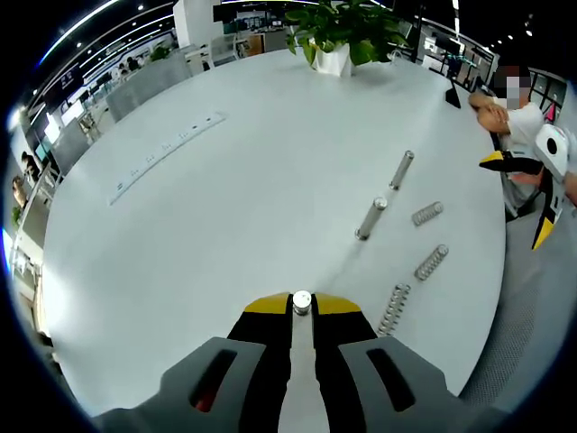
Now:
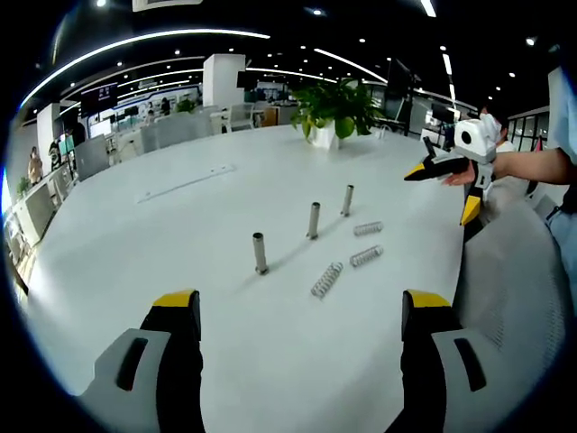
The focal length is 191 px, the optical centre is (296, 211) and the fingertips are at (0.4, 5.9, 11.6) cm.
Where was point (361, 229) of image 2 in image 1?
[419, 216]
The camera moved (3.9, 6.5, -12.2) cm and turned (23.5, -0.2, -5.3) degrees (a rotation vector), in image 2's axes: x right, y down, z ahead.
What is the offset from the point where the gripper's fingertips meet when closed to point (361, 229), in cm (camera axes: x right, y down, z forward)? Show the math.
In image 1: (419, 216)
Lens distortion: large, but it mostly cancels out here
With the camera's turn undone = (419, 216) rotated by (-23.5, 0.2, 5.3) degrees = (429, 314)
Shift in y = 314 − 229 = 85 px
Pixels from centre = 314 − 211 = 103 px
Depth = (focal length × move down − pixels from centre × move ahead) ÷ shift = (191 × 6.5 − 103 × (-12.2)) ÷ 85 = (1241.5 − (-1256.6)) ÷ 85 = 2498.1 ÷ 85 = 29.4 cm
Right of the camera ≈ 10.5 cm
Down from the camera ≈ 2.9 cm
Offset = (right, down, depth) − fingertips = (10.5, 2.9, 29.4) − (0.4, 5.9, 11.6) = (10.1, -3.0, 17.8) cm
Between the fingers? no
